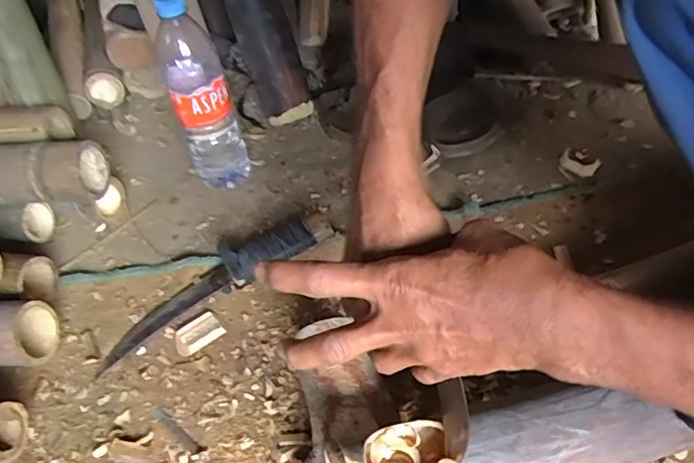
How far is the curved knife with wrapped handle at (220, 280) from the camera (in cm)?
63.2
